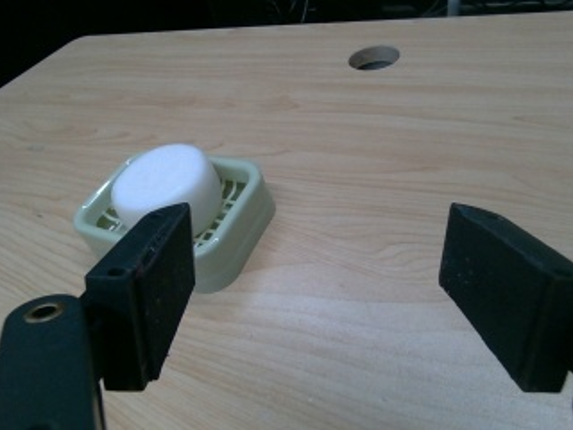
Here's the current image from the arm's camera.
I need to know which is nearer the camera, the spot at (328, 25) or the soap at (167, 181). soap at (167, 181)
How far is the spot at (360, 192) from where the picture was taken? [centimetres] 26
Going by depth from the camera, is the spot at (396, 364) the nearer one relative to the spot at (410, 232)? Yep.
